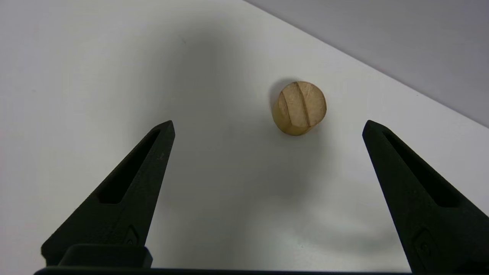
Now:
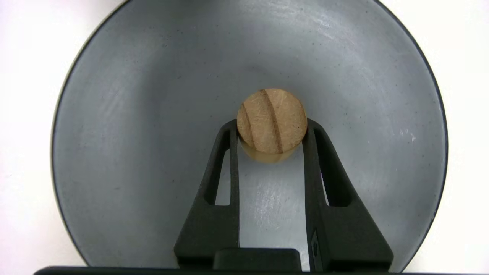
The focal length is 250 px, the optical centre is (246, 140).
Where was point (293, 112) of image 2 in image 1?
moved
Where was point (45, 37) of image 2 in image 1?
out of view
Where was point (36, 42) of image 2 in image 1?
out of view
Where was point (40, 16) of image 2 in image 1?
out of view
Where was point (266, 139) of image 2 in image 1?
moved
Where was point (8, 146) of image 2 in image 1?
out of view
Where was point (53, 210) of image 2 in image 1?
out of view
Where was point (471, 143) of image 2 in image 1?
out of view
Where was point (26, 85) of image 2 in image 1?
out of view
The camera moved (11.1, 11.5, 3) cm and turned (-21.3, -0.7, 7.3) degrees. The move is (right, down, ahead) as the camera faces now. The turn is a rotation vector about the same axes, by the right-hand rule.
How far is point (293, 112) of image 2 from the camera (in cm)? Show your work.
Match in image 1: it moved, so can't triangulate
Depth by eye ≈ 12.7 cm
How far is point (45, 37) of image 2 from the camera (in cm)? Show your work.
Match in image 1: out of view, so can't triangulate
Depth by eye ≈ 16.2 cm
